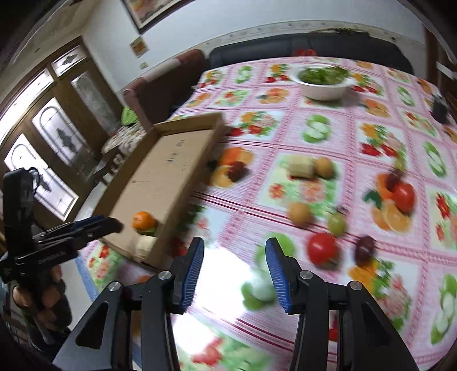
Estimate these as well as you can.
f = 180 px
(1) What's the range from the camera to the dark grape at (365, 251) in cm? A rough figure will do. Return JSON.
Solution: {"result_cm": 12}
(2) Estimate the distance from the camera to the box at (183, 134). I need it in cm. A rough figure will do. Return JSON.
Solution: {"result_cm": 38}
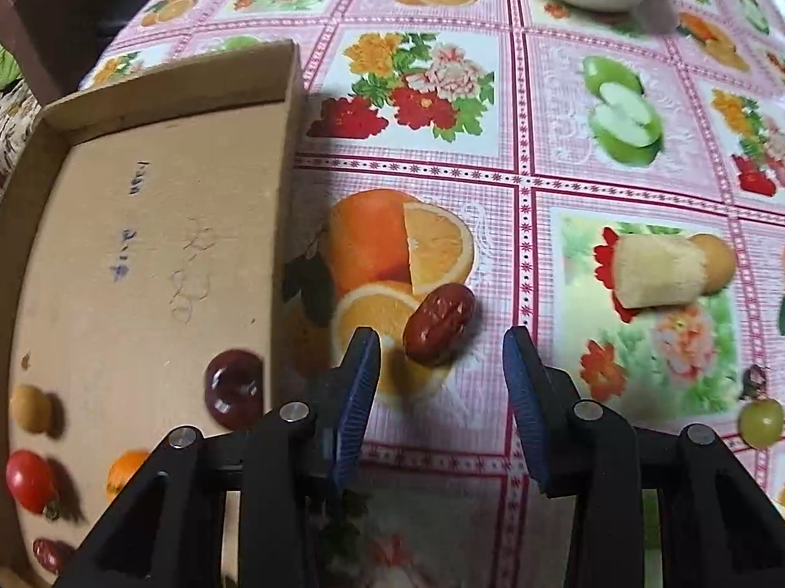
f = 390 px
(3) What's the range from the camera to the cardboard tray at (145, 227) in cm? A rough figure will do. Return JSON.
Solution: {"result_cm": 15}
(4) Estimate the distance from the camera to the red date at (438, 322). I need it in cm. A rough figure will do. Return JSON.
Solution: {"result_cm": 13}
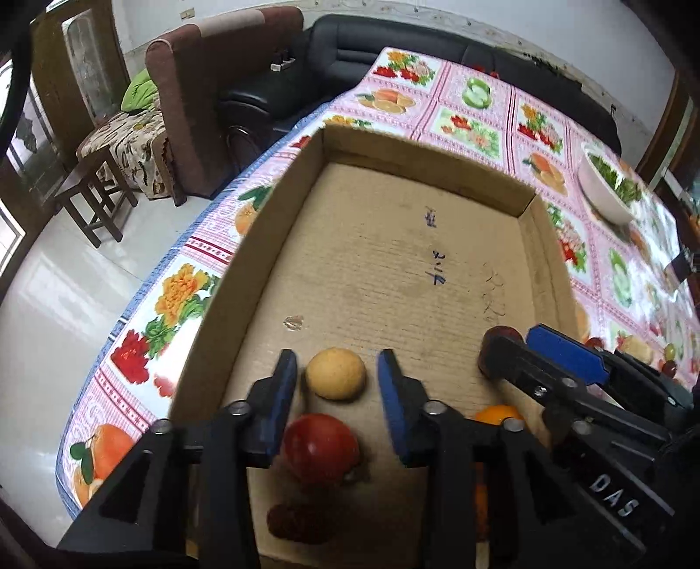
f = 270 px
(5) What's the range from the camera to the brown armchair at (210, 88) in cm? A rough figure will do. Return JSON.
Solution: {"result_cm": 84}
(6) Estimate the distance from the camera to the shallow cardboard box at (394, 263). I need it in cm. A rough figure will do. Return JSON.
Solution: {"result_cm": 17}
